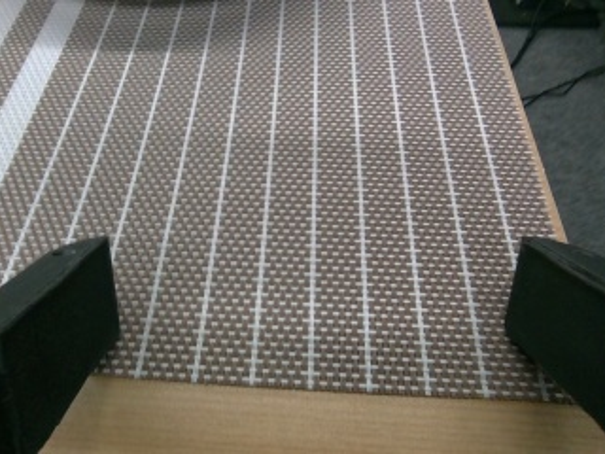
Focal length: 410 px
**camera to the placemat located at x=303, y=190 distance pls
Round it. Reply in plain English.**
The placemat located at x=303, y=190 sits about 12 centimeters away.

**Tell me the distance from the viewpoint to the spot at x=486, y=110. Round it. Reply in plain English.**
Depth: 13 centimeters.

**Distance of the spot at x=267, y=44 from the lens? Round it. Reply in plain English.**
About 14 centimeters.

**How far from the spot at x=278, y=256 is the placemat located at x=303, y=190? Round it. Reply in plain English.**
Somewhere around 2 centimeters.

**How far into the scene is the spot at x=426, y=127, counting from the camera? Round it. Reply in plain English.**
Depth: 13 centimeters.

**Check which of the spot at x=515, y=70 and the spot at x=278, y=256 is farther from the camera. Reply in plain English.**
The spot at x=515, y=70 is farther.

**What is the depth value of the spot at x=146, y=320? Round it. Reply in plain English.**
Depth: 10 centimeters.

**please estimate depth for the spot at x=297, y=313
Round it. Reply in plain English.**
Estimated at 10 centimeters.

